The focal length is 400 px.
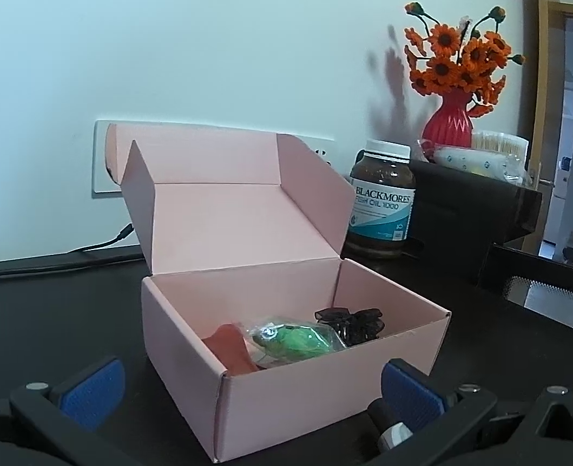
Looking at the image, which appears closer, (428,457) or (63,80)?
(428,457)

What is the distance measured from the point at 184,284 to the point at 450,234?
17.56 inches

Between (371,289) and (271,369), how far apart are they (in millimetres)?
163

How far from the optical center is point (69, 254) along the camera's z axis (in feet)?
1.369

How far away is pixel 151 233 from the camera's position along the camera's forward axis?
0.243 m

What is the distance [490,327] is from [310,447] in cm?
27.8

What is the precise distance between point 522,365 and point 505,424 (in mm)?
292

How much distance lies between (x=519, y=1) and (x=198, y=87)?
1.564m

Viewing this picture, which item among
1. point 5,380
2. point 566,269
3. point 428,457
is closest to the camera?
point 428,457

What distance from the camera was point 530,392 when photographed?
26.7 cm

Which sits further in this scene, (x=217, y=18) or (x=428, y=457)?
(x=217, y=18)

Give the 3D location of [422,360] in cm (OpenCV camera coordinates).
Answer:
(9.3, 8.3, 25.2)

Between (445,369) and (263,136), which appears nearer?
(445,369)

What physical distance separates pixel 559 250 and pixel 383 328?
4.709m

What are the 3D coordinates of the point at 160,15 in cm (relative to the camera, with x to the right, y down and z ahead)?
(-15.4, -28.3, 44.8)

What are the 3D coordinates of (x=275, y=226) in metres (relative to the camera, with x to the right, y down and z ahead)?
(-0.009, -0.006, 0.345)

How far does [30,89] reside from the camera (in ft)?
1.200

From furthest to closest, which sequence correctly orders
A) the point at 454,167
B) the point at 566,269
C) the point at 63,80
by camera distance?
the point at 454,167
the point at 566,269
the point at 63,80

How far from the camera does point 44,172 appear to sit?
0.401 metres

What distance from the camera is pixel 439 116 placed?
0.756 metres

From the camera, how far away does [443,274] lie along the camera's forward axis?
550mm

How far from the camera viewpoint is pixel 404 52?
0.760 m

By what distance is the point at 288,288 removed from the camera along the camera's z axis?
31.7cm
